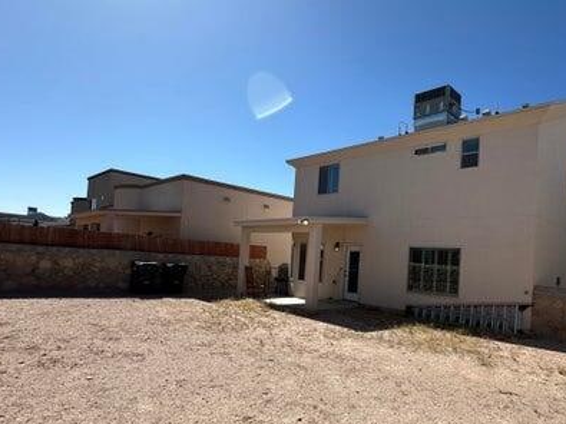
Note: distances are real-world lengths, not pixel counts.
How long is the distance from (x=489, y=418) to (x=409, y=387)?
54.1 inches

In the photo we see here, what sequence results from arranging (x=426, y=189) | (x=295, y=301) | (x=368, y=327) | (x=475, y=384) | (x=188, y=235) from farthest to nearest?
(x=188, y=235) → (x=295, y=301) → (x=426, y=189) → (x=368, y=327) → (x=475, y=384)

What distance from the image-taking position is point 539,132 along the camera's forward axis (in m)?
11.4

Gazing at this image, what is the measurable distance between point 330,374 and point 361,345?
2461 millimetres

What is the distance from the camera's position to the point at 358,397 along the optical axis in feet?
17.7

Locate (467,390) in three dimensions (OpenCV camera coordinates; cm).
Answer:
(269, 260, 574)

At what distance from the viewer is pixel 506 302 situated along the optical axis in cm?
1118

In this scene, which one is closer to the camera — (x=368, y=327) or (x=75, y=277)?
(x=368, y=327)

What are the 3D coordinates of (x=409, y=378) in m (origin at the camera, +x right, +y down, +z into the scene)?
(1.96, 2.60, 6.29)

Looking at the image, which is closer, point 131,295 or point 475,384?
point 475,384

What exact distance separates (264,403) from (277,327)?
224 inches

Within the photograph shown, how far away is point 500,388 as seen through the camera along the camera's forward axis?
19.2 ft

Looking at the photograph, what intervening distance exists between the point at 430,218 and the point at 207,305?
7792mm

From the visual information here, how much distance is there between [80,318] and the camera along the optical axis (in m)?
10.8

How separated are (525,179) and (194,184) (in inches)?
628

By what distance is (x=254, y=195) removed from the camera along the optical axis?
2453cm

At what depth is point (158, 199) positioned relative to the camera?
24.8 m

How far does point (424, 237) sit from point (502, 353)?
222 inches

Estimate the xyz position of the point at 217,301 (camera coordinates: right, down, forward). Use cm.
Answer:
(-225, 323, 1566)

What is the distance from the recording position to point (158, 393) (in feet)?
18.0

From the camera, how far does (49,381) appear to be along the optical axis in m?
5.87

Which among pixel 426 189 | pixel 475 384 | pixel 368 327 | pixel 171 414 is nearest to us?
pixel 171 414

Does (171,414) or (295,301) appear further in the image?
(295,301)
